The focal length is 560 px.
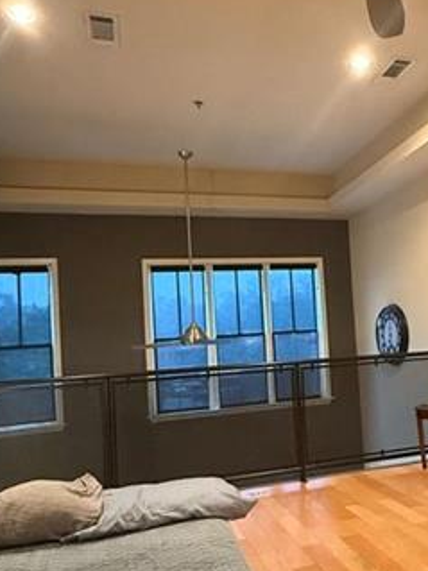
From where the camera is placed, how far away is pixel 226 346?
6913 millimetres

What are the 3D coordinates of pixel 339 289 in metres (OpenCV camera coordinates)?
(1.68, 0.06, 7.12)

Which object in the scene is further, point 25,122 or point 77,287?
point 77,287

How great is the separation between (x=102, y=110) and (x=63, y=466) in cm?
362

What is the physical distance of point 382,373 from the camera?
20.3 feet

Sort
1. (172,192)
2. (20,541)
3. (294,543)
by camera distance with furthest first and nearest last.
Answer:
(172,192) → (294,543) → (20,541)

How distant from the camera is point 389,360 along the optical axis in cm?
504

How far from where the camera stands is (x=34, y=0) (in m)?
3.51

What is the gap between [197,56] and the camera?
13.3ft

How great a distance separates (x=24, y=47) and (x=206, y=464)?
4453 millimetres

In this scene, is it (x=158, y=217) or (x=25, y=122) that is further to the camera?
(x=158, y=217)

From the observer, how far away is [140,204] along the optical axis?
644 centimetres

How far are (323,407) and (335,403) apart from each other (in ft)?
0.60

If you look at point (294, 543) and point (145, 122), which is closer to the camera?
point (294, 543)

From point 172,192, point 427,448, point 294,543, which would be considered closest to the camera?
point 294,543

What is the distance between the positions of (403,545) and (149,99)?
12.4ft

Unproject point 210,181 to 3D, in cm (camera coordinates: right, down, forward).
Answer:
(3, -113, 644)

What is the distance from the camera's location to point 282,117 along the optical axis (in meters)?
5.03

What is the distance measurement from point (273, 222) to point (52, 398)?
324cm

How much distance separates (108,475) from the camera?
4.75m

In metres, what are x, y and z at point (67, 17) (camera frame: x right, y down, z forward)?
(-0.80, -1.56, 3.64)

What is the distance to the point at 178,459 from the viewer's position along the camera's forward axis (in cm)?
643

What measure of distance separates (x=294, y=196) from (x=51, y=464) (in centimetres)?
397
